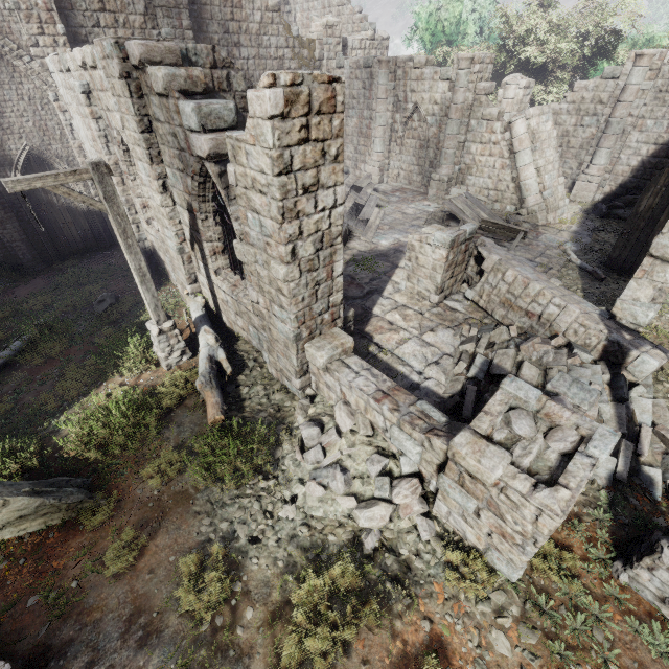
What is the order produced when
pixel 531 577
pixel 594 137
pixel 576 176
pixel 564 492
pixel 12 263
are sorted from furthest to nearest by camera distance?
pixel 576 176 → pixel 594 137 → pixel 12 263 → pixel 531 577 → pixel 564 492

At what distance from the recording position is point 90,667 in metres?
4.11

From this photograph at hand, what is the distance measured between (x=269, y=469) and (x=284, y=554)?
4.57 ft

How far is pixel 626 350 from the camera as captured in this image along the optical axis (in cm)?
695

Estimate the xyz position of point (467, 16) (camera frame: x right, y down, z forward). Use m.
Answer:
(10.69, -25.53, 26.83)

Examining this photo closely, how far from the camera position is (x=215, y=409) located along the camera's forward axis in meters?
6.73

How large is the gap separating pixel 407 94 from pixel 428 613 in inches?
827

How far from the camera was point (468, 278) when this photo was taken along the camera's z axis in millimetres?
10469

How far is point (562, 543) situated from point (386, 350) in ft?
15.4

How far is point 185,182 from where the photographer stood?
781 cm

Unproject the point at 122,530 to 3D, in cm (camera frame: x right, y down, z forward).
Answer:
(-342, 317, 541)

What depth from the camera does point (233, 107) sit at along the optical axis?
643 cm

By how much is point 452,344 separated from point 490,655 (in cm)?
587

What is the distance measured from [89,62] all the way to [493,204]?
16350 mm

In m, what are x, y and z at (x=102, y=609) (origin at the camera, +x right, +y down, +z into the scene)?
(-3.16, 3.76, 4.57)

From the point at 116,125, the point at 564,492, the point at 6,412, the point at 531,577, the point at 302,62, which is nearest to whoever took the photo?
the point at 564,492

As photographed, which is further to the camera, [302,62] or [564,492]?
[302,62]

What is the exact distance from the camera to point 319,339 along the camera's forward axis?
22.3ft

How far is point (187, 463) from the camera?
632cm

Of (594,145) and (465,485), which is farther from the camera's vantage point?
(594,145)

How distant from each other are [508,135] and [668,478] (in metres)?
14.7

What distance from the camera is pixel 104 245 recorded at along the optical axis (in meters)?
16.8

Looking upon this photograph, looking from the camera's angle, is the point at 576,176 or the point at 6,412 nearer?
the point at 6,412
